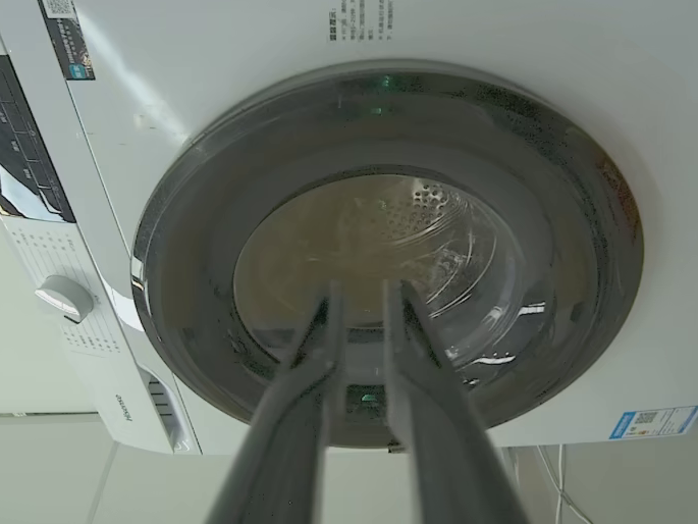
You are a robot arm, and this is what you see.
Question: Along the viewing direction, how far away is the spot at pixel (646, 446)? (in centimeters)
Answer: 87.6 centimetres.

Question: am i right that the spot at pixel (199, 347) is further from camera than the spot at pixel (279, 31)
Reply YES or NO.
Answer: YES.

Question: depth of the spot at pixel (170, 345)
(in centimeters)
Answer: 52.3 centimetres.

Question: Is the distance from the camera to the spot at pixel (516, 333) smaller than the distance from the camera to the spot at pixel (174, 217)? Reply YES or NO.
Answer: NO.

